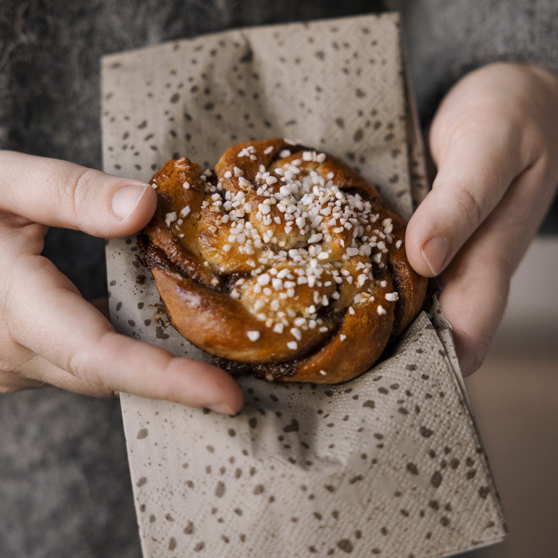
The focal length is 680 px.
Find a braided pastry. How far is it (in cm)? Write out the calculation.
Location: (279, 263)
Opposite edges: (152, 183), (406, 323)
Size in pixels = √((406 - 152)² + (323 - 183)²) = 290 px
Physical size ≈ 9.8 cm
Depth = focal length · physical size / size in pixels = 680 · 9.8 / 290 = 23.0 cm
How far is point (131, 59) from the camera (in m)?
0.293
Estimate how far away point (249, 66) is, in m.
0.302
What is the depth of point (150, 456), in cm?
21.6
